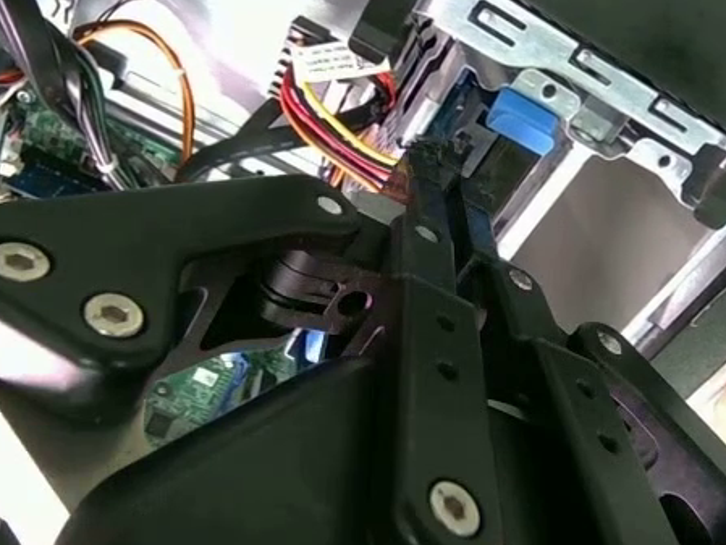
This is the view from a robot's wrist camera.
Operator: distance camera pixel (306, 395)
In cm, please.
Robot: 8.0
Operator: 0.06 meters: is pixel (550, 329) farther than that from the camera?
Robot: Yep.
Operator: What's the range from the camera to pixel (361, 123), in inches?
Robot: 8.2
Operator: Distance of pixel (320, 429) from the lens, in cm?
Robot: 7.7
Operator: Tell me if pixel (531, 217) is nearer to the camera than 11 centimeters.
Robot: Nope.
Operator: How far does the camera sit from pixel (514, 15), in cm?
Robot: 12.9
